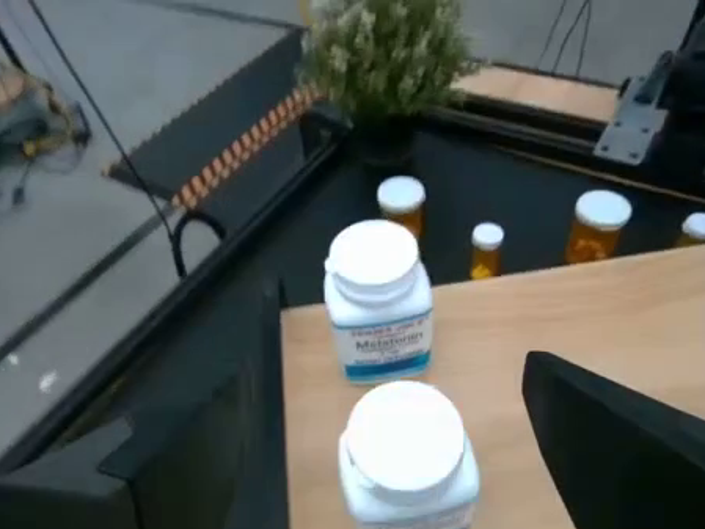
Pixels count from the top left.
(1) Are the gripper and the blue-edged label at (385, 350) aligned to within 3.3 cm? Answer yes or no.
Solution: no
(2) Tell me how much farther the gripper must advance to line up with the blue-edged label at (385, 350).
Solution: roughly 12.5 cm
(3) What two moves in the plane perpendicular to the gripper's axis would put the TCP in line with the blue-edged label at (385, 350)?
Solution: 1.1 cm to the right and 5.8 cm down
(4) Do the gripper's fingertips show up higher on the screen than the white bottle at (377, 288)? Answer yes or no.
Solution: no
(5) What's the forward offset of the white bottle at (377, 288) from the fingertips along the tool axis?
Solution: roughly 10.4 cm
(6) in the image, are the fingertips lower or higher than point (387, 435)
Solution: higher
